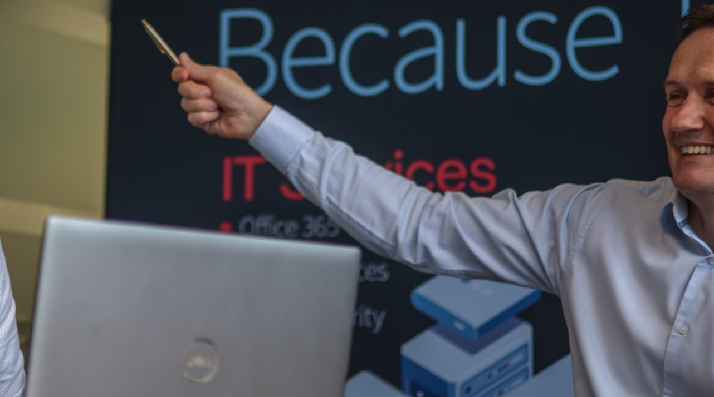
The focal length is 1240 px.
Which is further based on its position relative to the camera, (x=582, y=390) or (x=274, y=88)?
(x=274, y=88)

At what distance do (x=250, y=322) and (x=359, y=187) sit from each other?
1.41 meters

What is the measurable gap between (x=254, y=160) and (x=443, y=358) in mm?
814

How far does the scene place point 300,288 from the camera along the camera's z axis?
4.43 ft

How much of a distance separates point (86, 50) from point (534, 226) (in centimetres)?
199

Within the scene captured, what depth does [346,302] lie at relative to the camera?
4.59 ft

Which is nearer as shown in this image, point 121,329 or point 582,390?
point 121,329

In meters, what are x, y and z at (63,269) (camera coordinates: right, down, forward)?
(-0.28, 0.07, 1.18)

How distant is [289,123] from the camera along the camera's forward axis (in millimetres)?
2685

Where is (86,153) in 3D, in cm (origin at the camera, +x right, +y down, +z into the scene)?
(-91, -15, 410)

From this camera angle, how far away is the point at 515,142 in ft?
11.1

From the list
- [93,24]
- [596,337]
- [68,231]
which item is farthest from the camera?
[93,24]

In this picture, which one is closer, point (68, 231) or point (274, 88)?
point (68, 231)

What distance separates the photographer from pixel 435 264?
9.05 ft

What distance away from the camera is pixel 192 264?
1.26 m

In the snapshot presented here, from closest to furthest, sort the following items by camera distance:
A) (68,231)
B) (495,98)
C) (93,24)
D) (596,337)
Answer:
1. (68,231)
2. (596,337)
3. (495,98)
4. (93,24)

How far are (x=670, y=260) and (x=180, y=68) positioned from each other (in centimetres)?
108

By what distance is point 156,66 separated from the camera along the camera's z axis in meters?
3.84

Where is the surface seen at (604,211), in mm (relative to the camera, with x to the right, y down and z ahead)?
(517, 27, 2636)

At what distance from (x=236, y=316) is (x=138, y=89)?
2.66 meters

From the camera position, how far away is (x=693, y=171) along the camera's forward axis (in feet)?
8.04

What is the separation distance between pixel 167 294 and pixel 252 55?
253cm

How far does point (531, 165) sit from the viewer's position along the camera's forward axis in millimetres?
3361
